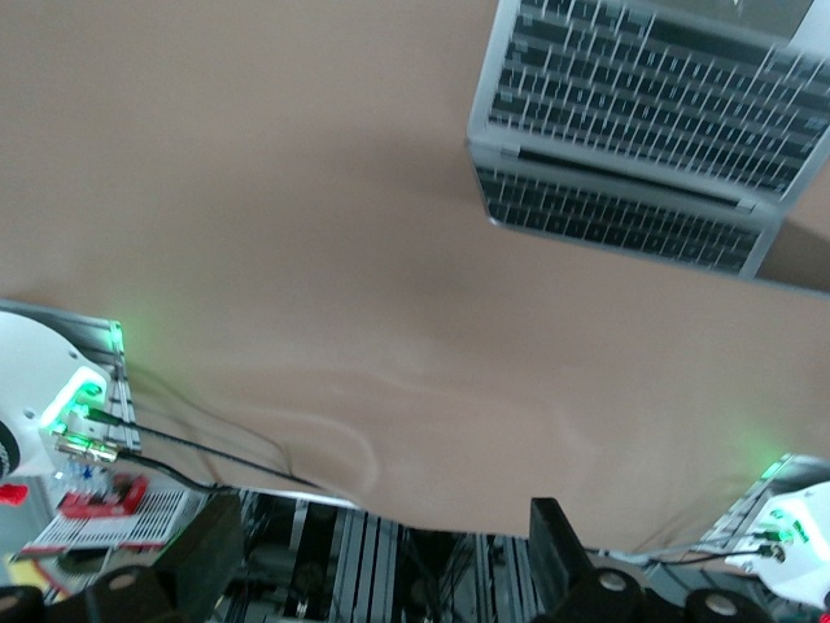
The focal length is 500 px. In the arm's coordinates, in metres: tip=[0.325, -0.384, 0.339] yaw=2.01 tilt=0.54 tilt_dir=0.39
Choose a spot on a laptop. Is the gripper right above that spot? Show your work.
Laptop: at (655, 129)
Going straight down, the gripper lands at: (417, 160)
Error right in the picture ≈ 0.197 m
Error up in the picture ≈ 0.028 m
Picture right, in the arm's axes = (cos(yaw), sin(yaw)) = (cos(2.01), sin(2.01)) = (-0.425, 0.905)
Picture up, in the arm's axes = (-sin(yaw), cos(yaw)) = (-0.905, -0.425)
Move = error right * picture right + error up * picture up = 0.197 * (-0.425, 0.905) + 0.028 * (-0.905, -0.425) = (-0.109, 0.166) m
Goal = tip + move = (0.325, -0.384) + (-0.109, 0.166) = (0.216, -0.218) m
Distance to move = sqrt((-0.109)^2 + 0.166^2) = 0.199 m
Lined up (within 0.02 m)? 0.199 >= 0.02, so no
